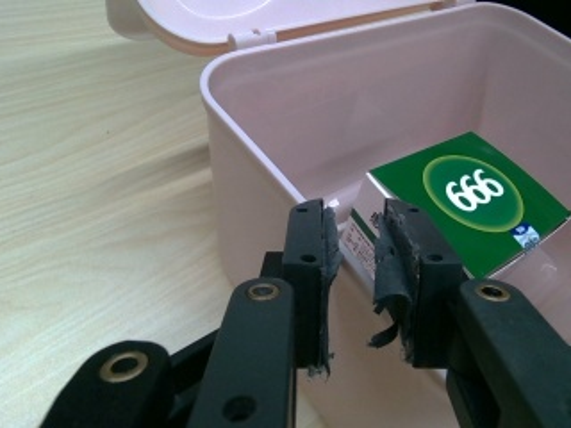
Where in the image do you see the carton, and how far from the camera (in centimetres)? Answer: 468,202, 18.5 centimetres
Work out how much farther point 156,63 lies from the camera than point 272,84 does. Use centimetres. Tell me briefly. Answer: Roughly 18.7 centimetres.
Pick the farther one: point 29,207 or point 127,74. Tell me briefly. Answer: Point 127,74 is the more distant one.
